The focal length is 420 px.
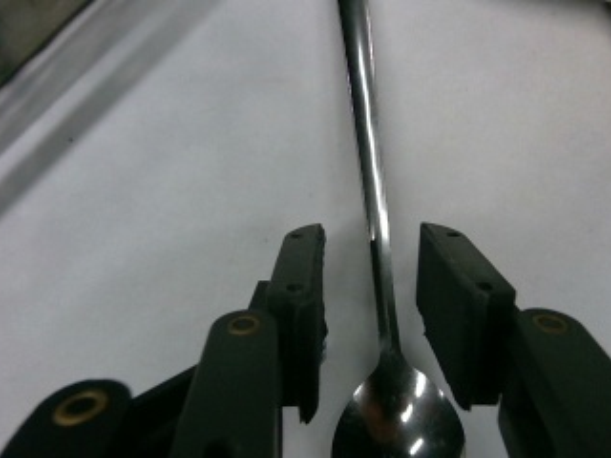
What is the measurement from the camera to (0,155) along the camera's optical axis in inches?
4.99

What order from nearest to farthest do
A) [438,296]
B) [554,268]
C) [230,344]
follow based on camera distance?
1. [230,344]
2. [438,296]
3. [554,268]

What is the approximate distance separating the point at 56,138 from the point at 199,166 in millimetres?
43

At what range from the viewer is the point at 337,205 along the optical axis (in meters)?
0.121

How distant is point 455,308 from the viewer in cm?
7.7

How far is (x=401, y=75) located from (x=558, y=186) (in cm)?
5.7

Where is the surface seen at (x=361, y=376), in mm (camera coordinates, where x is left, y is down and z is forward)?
(-17, 43, 119)

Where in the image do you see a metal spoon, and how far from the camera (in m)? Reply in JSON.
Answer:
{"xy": [371, 172], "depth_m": 0.119}

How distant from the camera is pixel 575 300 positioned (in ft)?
0.382

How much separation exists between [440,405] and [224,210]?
3.03 inches

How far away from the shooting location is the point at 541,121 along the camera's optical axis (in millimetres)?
118

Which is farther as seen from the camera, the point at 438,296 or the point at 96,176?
the point at 96,176

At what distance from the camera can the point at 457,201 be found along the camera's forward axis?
0.119 m

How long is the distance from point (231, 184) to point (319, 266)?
4.9 centimetres

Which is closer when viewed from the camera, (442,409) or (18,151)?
(442,409)

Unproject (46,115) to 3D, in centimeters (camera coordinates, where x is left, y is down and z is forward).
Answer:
(7.5, -3.3, 12.6)

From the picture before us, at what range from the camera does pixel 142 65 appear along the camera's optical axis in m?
0.125

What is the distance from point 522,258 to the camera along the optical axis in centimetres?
11.8
